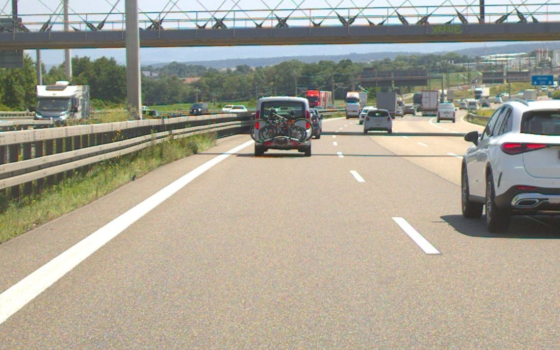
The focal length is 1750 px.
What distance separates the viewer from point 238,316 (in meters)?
13.0

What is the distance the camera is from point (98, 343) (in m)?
11.5

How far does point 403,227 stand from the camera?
74.8 ft

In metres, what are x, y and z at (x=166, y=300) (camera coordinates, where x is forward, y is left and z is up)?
(14.03, 0.91, -1.00)

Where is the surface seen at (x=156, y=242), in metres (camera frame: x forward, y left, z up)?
(19.99, 1.40, -0.77)

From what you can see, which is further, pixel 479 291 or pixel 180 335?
pixel 479 291

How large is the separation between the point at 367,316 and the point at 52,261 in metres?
5.05

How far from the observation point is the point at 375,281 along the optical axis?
51.5 feet

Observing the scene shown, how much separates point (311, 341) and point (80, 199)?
1590cm

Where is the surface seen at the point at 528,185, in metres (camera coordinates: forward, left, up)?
(19.48, -2.78, -0.12)

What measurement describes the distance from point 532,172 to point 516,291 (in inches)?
182

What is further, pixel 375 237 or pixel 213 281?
pixel 375 237

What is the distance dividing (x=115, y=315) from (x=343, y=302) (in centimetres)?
200

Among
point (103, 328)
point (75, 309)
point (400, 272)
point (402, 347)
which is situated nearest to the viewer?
point (402, 347)

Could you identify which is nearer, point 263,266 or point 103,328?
point 103,328

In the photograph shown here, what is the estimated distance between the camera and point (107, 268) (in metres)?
16.8

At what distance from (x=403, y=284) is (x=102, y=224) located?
8.31 metres

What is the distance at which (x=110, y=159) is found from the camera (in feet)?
109

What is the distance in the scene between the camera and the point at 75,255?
720 inches

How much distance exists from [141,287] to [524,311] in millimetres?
3451

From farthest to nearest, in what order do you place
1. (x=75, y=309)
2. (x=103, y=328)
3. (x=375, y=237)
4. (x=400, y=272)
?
(x=375, y=237) > (x=400, y=272) > (x=75, y=309) > (x=103, y=328)

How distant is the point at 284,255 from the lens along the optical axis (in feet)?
60.4

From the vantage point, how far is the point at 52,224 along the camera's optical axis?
73.1 ft
